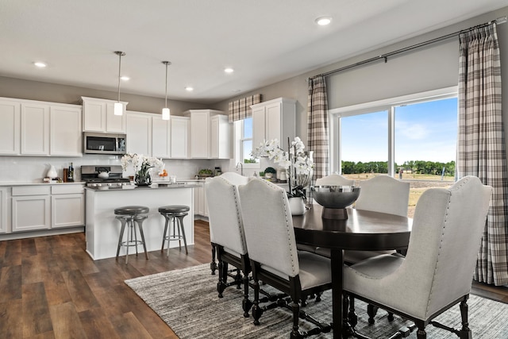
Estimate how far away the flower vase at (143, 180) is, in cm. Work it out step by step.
Opposite edges: (134, 179), (151, 179)
Real size ≈ 23.2 cm
Apparent size = 151 − 134 = 17 px
Focal length ≈ 320 px
Depth = focal length × real size / apparent size = 320 × 23.2 / 17 = 436.7 cm
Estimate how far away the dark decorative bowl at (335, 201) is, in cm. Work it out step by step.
Opposite edges: (311, 191), (360, 191)
Real size ≈ 35.3 cm
Apparent size = 360 − 311 = 49 px
Depth = focal length × real size / apparent size = 320 × 35.3 / 49 = 230.5 cm
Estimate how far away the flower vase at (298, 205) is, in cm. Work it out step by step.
Opposite edges: (297, 196), (297, 215)
Real size ≈ 14.3 cm
Apparent size = 215 − 196 = 19 px
Depth = focal length × real size / apparent size = 320 × 14.3 / 19 = 240.8 cm
